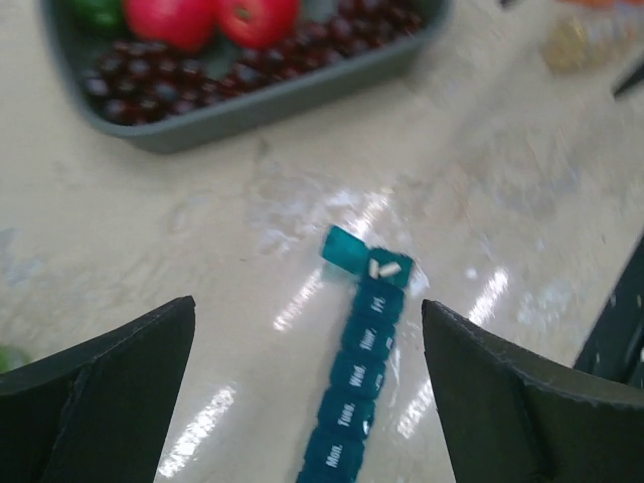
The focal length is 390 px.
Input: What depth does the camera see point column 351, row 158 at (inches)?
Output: The z-distance from the camera to point column 351, row 158 is 14.6 inches.
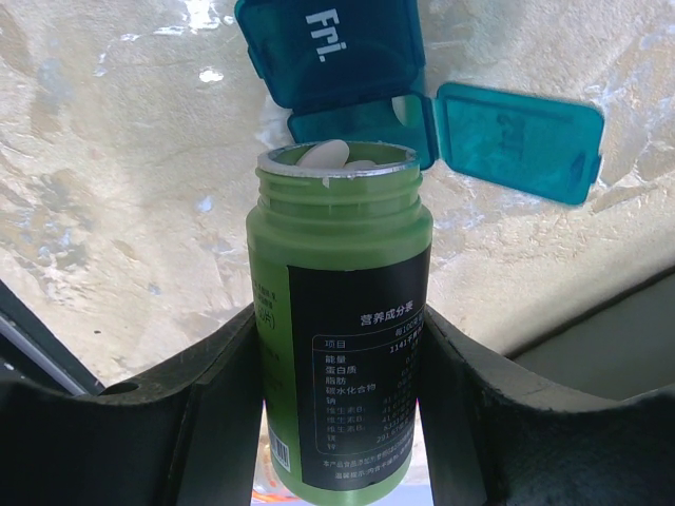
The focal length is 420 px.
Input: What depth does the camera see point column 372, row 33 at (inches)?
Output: The z-distance from the camera to point column 372, row 33 is 3.7 inches.
